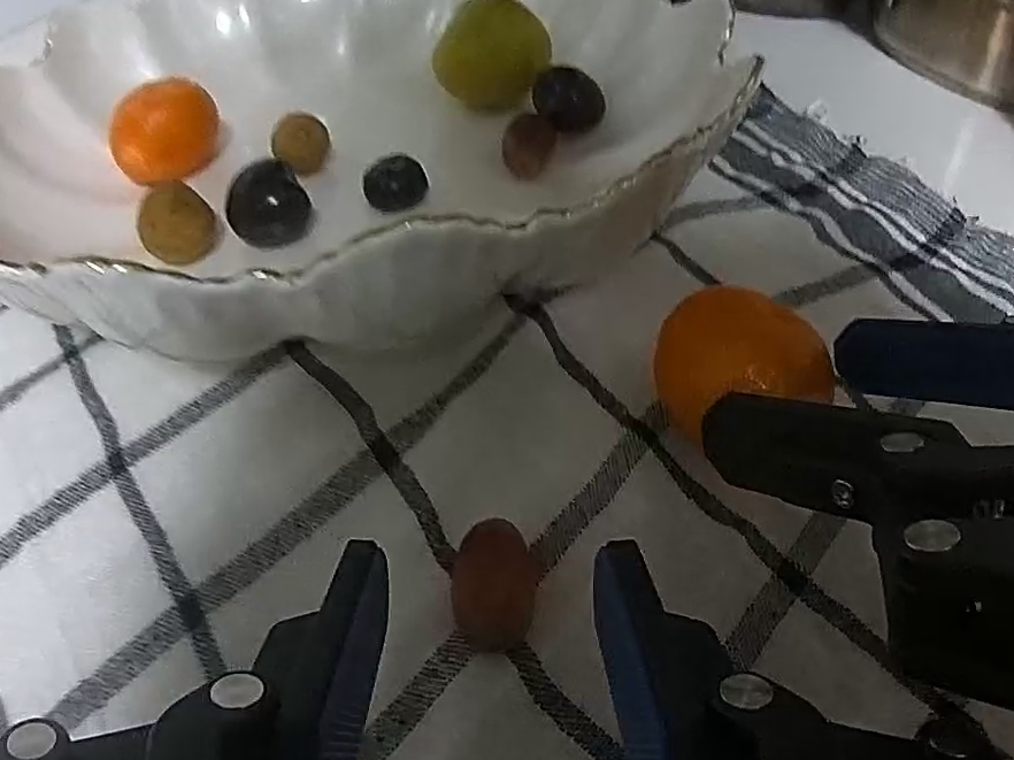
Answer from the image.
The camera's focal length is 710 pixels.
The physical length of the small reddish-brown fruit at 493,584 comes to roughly 2.9 centimeters.
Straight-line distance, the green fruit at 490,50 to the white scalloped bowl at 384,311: 15.7 centimeters.
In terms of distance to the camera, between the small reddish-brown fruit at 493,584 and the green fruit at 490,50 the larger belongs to the green fruit.
